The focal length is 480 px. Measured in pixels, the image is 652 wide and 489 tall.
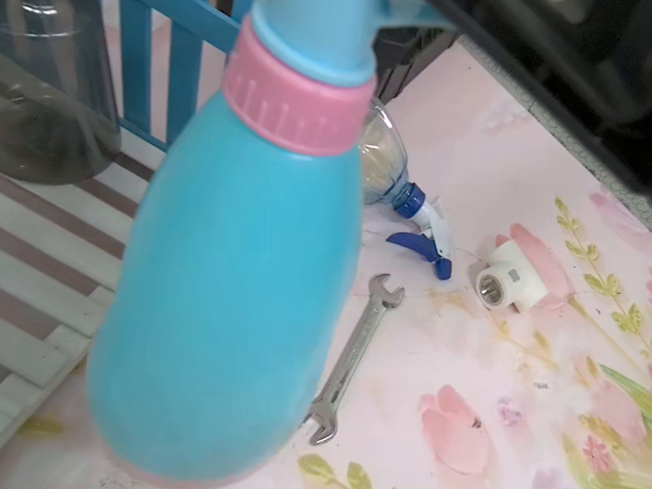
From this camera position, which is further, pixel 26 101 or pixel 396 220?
pixel 396 220

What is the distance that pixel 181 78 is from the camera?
1.209 feet

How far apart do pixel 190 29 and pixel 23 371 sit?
0.685 feet

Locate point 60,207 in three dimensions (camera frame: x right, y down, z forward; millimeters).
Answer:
(-170, -22, 366)

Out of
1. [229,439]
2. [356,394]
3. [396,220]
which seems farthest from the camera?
[396,220]

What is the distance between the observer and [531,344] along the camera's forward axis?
43.0 cm

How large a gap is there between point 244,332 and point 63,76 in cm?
25.4

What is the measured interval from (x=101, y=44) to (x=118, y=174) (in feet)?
0.292

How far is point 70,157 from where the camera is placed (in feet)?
1.193

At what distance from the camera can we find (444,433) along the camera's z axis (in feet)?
1.167

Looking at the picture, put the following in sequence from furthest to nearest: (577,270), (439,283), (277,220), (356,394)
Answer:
1. (577,270)
2. (439,283)
3. (356,394)
4. (277,220)

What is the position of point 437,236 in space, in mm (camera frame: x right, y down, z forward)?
(108, -7, 450)

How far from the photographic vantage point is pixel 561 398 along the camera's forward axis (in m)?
0.402

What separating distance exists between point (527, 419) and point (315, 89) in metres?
0.369

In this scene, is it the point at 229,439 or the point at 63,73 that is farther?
the point at 63,73

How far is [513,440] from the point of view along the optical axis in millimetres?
366

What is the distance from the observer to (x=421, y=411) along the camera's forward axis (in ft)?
1.187

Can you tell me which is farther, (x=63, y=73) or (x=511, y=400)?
(x=511, y=400)

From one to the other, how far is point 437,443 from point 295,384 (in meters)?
0.243

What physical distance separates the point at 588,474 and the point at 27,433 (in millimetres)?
390

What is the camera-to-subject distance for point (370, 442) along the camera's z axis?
339 mm

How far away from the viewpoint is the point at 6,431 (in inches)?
11.20

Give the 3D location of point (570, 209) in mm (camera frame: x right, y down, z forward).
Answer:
(314, -43, 575)
